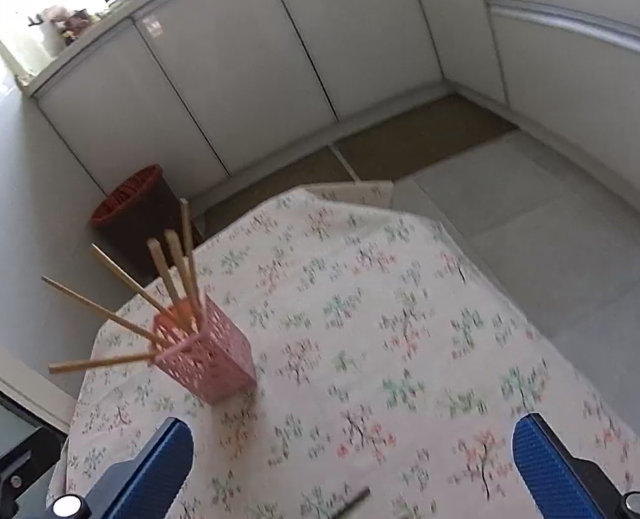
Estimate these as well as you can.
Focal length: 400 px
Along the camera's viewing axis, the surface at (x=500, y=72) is 88.7 cm out.
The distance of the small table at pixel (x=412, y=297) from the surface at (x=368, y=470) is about 18.7 cm.
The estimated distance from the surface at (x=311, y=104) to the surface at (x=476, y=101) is 54.6 cm.
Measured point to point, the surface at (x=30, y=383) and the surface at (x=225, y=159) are 95.4 cm apart.
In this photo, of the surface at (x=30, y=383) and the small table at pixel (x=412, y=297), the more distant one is the surface at (x=30, y=383).
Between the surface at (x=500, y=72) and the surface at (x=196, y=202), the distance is 104.8 cm.
